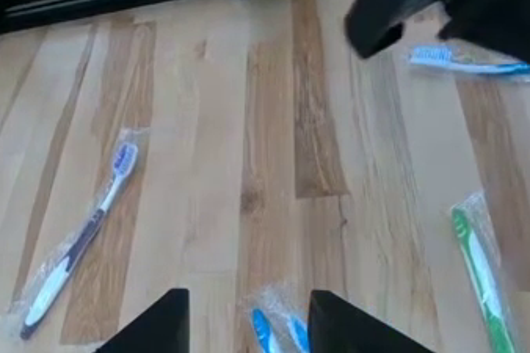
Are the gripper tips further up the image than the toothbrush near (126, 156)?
no
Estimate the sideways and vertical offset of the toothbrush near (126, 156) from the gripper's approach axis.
left by 7.7 cm, down by 4.7 cm
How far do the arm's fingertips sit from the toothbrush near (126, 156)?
35.4 cm
